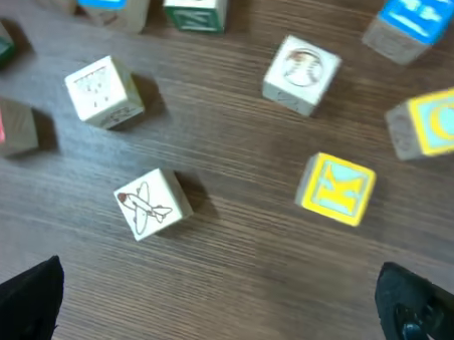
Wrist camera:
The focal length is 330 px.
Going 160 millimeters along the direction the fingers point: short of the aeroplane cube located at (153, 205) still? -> no
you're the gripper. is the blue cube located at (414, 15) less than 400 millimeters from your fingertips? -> yes
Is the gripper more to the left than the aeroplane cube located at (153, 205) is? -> no
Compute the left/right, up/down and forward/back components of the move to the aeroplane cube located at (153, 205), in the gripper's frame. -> left: 36 millimeters, down: 25 millimeters and forward: 78 millimeters
